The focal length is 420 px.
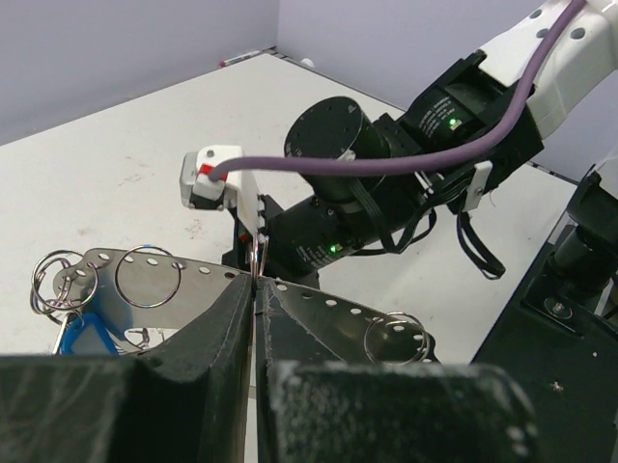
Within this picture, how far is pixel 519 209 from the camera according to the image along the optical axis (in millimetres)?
660

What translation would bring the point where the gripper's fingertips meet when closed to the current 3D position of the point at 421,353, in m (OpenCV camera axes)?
(0.060, 0.026, 0.009)

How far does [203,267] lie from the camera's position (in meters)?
0.146

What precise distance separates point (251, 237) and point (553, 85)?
0.220 meters

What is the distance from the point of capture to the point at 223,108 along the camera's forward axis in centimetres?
77.1

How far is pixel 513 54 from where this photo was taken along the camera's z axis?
0.289 m

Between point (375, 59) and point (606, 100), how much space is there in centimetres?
42.0

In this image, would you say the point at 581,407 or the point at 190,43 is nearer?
the point at 581,407

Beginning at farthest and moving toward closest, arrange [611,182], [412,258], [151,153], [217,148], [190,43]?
[190,43] → [151,153] → [412,258] → [611,182] → [217,148]

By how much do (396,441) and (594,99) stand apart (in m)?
0.852

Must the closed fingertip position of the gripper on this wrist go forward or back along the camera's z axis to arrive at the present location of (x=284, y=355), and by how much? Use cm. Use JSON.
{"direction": "back", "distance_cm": 6.9}

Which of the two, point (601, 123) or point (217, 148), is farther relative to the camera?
point (601, 123)

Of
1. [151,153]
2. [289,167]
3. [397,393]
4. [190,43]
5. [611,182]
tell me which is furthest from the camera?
[190,43]

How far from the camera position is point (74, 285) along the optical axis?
0.485 ft

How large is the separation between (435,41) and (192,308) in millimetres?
822

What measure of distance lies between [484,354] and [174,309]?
401mm

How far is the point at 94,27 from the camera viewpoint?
67.1cm

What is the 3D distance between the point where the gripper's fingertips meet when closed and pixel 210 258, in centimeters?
36.8

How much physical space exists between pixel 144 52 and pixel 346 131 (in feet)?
2.247

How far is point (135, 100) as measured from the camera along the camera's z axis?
75.1cm

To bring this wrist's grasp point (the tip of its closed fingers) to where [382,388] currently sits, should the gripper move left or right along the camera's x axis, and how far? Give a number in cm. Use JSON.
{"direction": "right", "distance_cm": 2.5}

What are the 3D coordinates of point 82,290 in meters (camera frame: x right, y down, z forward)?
(-0.084, 0.022, 0.147)

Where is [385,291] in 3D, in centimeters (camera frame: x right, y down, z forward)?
(8.9, 7.1, 50.2)

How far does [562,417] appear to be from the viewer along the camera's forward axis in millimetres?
415

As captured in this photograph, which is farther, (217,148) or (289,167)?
(217,148)

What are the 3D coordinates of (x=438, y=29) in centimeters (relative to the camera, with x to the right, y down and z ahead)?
(24.0, -37.7, 80.3)

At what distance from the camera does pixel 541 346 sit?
18.64 inches
